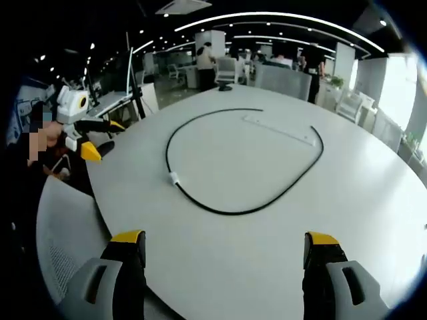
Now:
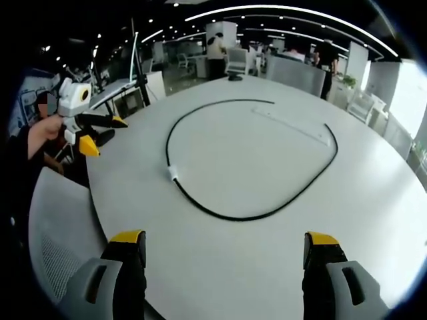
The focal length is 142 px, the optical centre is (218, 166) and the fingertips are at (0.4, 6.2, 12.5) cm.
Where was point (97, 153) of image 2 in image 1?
[99, 158]
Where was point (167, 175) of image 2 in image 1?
[169, 180]
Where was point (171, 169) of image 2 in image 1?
[173, 174]
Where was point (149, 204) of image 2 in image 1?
[153, 206]
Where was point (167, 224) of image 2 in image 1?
[171, 223]
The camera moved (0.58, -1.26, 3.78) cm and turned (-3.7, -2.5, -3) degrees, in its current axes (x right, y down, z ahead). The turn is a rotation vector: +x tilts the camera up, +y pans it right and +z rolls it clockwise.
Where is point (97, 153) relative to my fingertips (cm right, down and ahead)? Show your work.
Same point in image 1: (99, 158)
Lens distortion: too large to triangulate
Depth: about 17.8 cm
Right of the camera: about -21.1 cm
Down from the camera: about -2.2 cm
Offset = (right, down, depth) - fingertips = (-21.1, -2.2, 17.8) - (0.4, 6.2, 12.5) = (-21.5, -8.4, 5.3) cm
Between the fingers? no
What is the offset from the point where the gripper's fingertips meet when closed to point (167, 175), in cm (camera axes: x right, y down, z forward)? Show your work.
Same point in image 1: (169, 180)
Lens distortion: small
Without the rotation = (169, 180) rotated by (3.7, 2.5, 3) degrees = (176, 168)
Shift in x = 176 - 167 = 9 px, too small to triangulate
Depth: about 29.8 cm
Right of the camera: about -11.2 cm
Down from the camera: about 2.0 cm
Offset = (right, down, depth) - fingertips = (-11.2, 2.0, 29.8) - (0.4, 6.2, 12.5) = (-11.6, -4.2, 17.3) cm
Between the fingers? no
